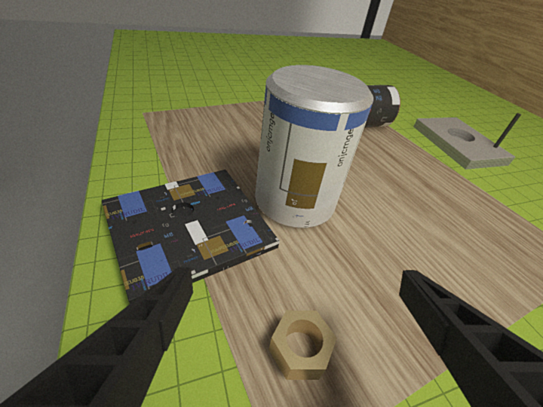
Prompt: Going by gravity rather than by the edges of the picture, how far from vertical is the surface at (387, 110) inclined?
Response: 14°

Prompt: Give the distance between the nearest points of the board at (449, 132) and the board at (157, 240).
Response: 27 cm

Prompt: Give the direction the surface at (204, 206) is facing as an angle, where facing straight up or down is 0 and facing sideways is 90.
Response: 0°

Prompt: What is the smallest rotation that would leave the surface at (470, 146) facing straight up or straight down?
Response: 0°

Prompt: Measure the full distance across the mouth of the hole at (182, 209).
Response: 2 cm

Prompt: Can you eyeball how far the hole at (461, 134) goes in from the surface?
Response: 1 cm

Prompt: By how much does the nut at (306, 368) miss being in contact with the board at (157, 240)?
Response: 5 cm

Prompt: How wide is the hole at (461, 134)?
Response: 4 cm

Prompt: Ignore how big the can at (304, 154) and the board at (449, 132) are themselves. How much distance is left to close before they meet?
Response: 19 cm

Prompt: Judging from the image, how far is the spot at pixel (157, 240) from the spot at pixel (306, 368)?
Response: 13 cm

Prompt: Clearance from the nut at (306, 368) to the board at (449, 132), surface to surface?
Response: 29 cm

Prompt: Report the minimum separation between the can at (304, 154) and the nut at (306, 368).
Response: 8 cm

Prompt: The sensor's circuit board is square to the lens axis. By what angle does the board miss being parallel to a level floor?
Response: 48°

